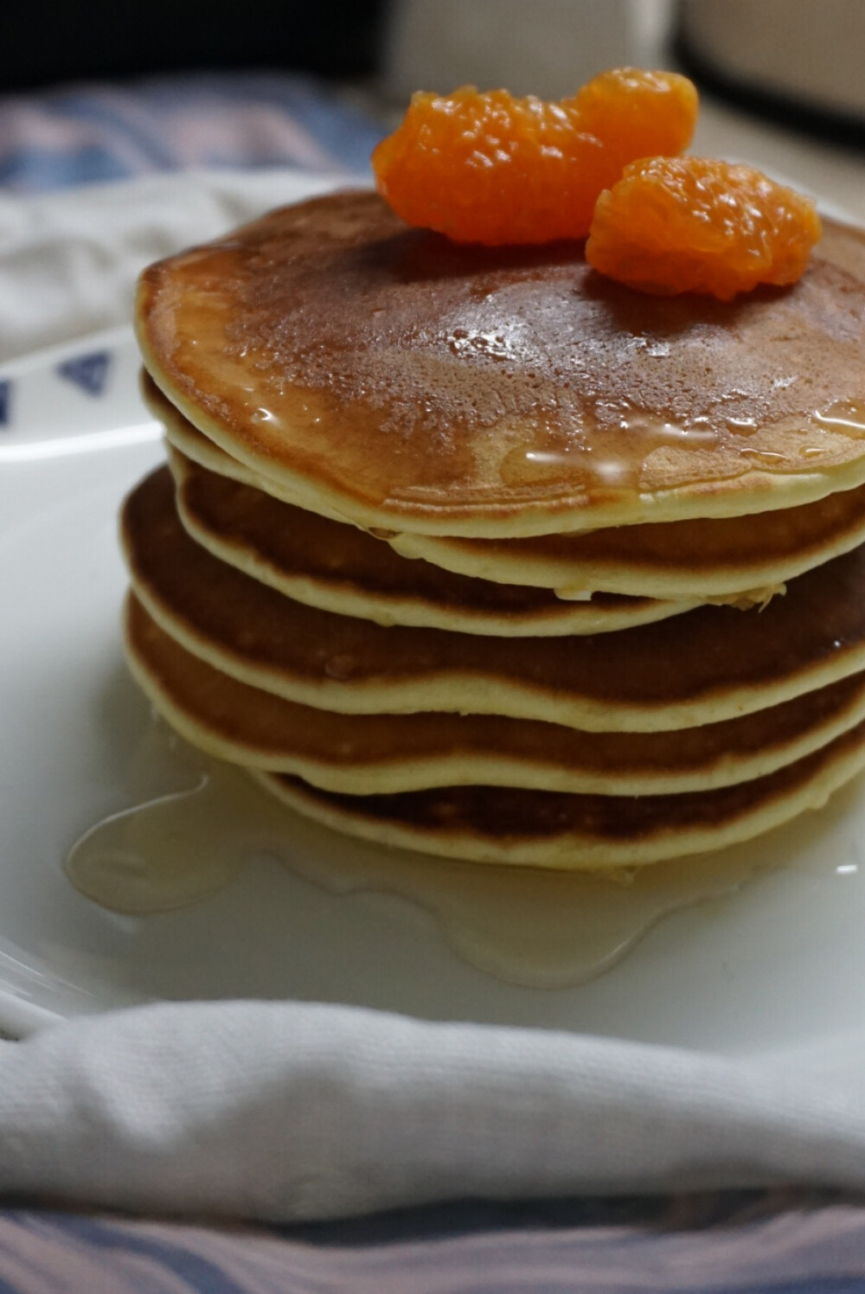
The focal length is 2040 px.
Query: Distance of the pancake located at (374, 569) from the lens, in cm? A rough figure will do.
Result: 26 cm
Query: distance from camera to the spot at (62, 627), in cm? A rough figure will do.
Result: 31 cm
Query: Say the depth of the spot at (170, 1103). [cm] A rough figure will do.
Result: 22 cm
Query: Find out if the spot at (413, 968) is farther than 40 cm from the camera
True or false?
Result: false
Query: So how far is the mandarin orange segment located at (525, 156) from the spot at (413, 968), in cm? A rough figure will do.
Result: 11 cm
Query: depth from camera for the mandarin orange segment located at (525, 156)
[cm] A rough figure will do.
Result: 29 cm
Query: Let me know the depth of the spot at (525, 180). [cm] A rough figure will do.
Result: 29 cm
